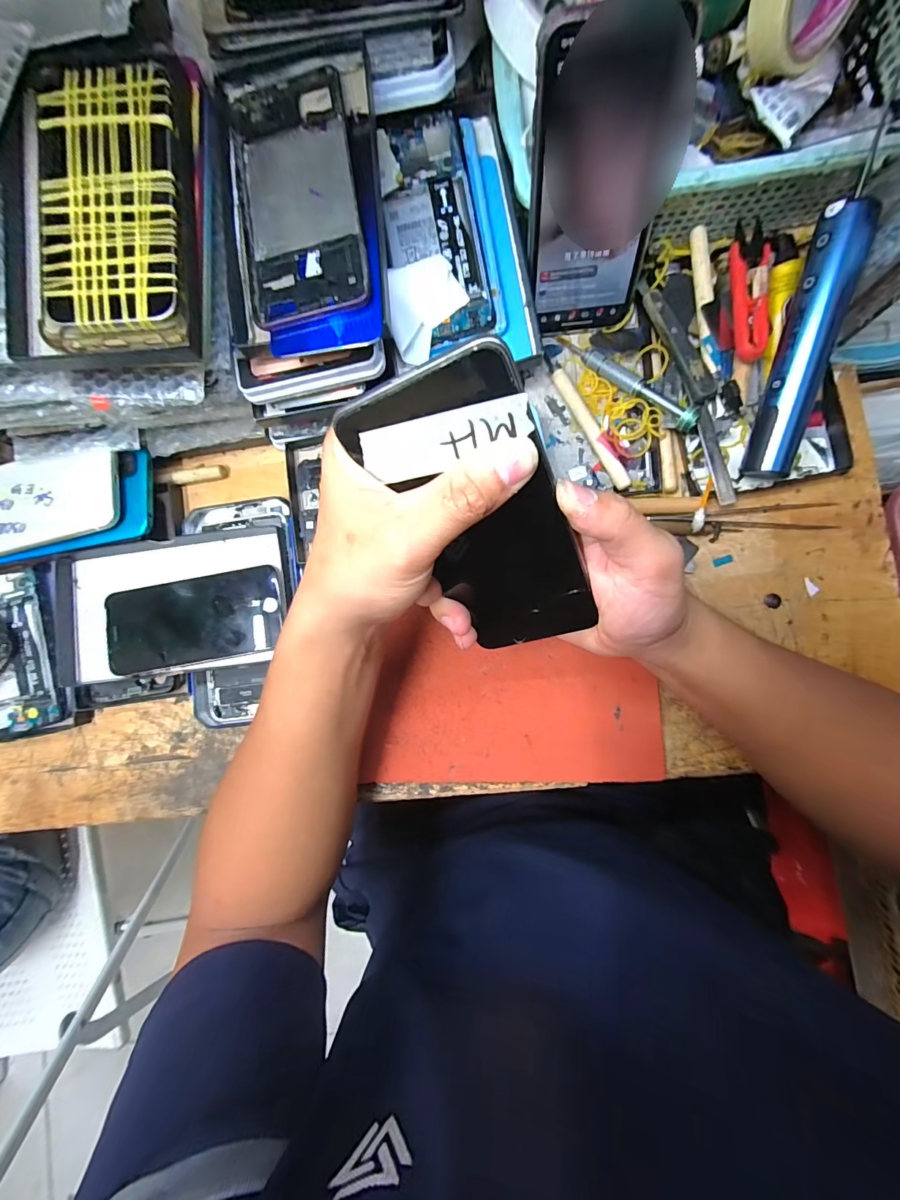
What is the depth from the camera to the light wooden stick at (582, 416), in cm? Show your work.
Edges: (546, 356), (627, 492)
Actual size across the line of sight ≈ 11.8 cm
Size in pixels = √((627 - 546)² + (492 - 356)²) = 158 px
Focal length ≈ 430 px
Distance from the camera = focal length · actual size / size in pixels = 430 · 11.8 / 158 = 32.1 cm
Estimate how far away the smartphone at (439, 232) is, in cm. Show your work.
Edges: (402, 116), (450, 348)
Actual size across the line of sight ≈ 16.4 cm
Size in pixels = √((450 - 402)² + (348 - 116)²) = 237 px
Distance from the camera = focal length · actual size / size in pixels = 430 · 16.4 / 237 = 29.8 cm
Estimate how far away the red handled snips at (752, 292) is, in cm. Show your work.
Edges: (756, 222), (755, 362)
Actual size across the line of sight ≈ 9.6 cm
Size in pixels = √((756 - 755)² + (362 - 222)²) = 140 px
Distance from the camera = focal length · actual size / size in pixels = 430 · 9.6 / 140 = 29.5 cm
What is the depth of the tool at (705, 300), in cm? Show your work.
Edges: (698, 226), (713, 375)
Actual size across the line of sight ≈ 10.7 cm
Size in pixels = √((713 - 698)² + (375 - 226)²) = 150 px
Distance from the camera = focal length · actual size / size in pixels = 430 · 10.7 / 150 = 30.7 cm
